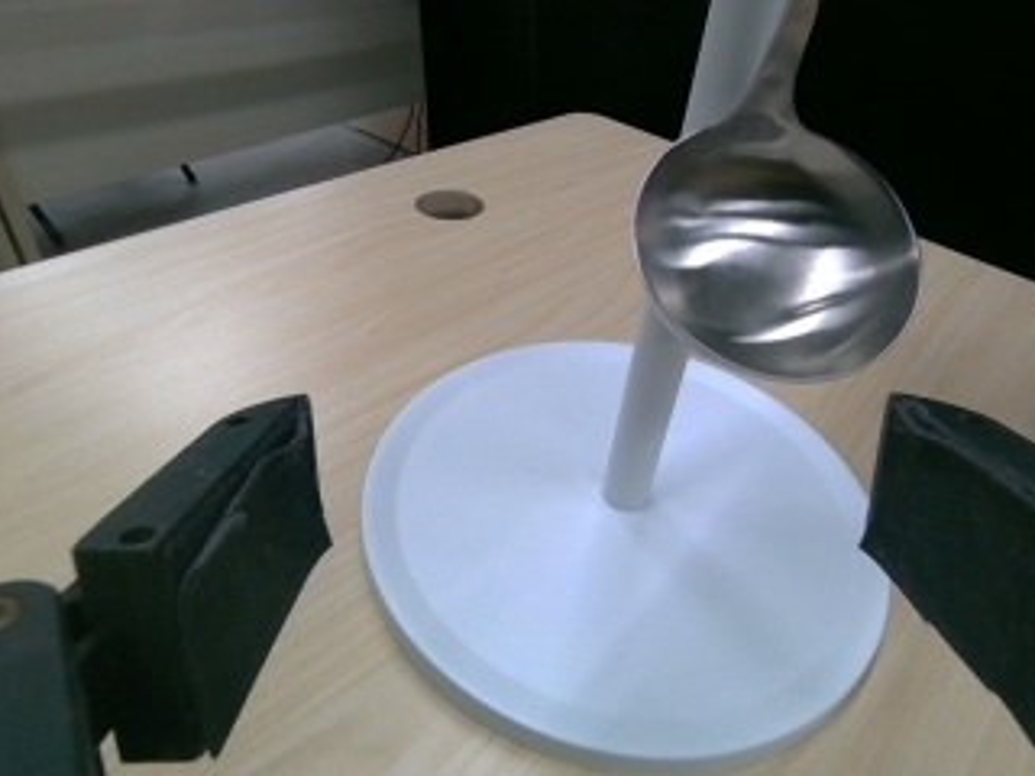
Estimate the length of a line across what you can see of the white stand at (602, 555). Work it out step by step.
True span ≈ 19.8 cm
Opposite edges: (364, 519), (886, 598)
Span in the image = sqrt((886 - 364)^2 + (598 - 519)^2) = 528 px
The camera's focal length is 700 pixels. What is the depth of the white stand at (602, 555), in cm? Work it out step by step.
Depth = focal length * true span / span in the image = 700 * 19.8 / 528 = 26.2 cm
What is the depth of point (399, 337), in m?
0.377
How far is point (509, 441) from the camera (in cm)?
30.8
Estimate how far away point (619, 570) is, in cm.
26.1
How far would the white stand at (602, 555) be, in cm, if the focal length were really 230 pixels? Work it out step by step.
Depth = focal length * true span / span in the image = 230 * 19.8 / 528 = 8.6 cm
